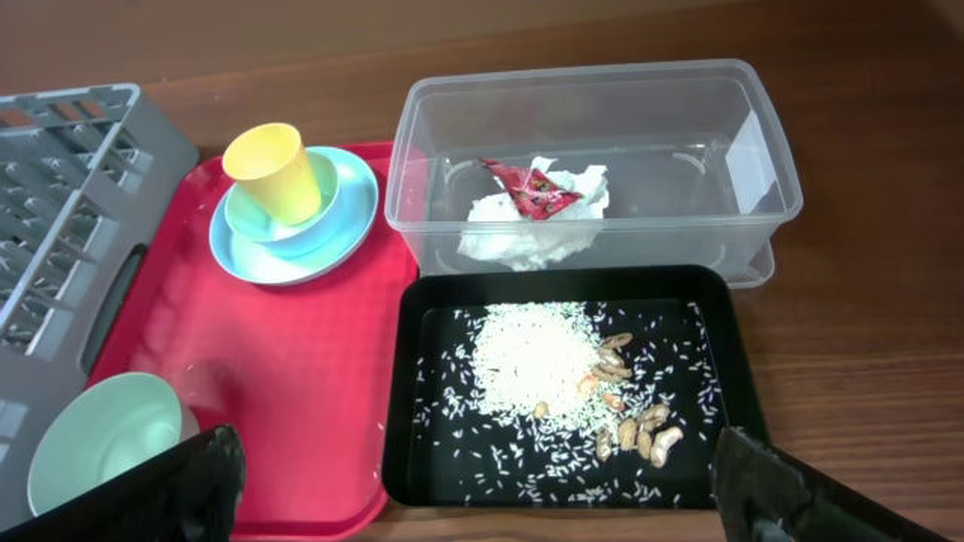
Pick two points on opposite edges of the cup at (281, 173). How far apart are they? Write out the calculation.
Physical size: about 6.6 cm
Endpoints: (242, 188), (310, 163)
Apparent size = sqrt((310 - 242)^2 + (188 - 163)^2) = 72 px
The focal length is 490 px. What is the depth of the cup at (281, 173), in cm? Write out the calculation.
Depth = focal length * physical size / apparent size = 490 * 6.6 / 72 = 44.9 cm
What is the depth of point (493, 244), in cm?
40.8
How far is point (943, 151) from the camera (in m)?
0.480
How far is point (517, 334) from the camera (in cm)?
43.0
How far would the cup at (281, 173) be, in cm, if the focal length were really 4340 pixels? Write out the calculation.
Depth = focal length * physical size / apparent size = 4340 * 6.6 / 72 = 397.8 cm
